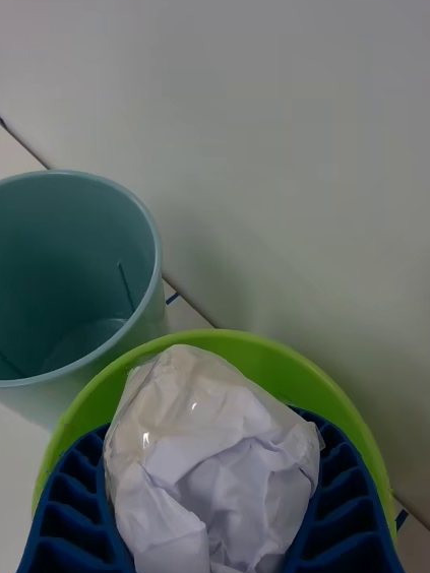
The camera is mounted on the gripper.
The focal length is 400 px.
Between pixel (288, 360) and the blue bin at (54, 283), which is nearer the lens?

pixel (288, 360)

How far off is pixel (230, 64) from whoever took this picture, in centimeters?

roughly 23.5 cm

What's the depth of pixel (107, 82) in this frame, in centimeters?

roughly 35.3 cm

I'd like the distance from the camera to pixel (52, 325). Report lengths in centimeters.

roughly 41.9 cm

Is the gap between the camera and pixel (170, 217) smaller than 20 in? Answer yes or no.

yes

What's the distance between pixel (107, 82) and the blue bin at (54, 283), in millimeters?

roughly 192 mm

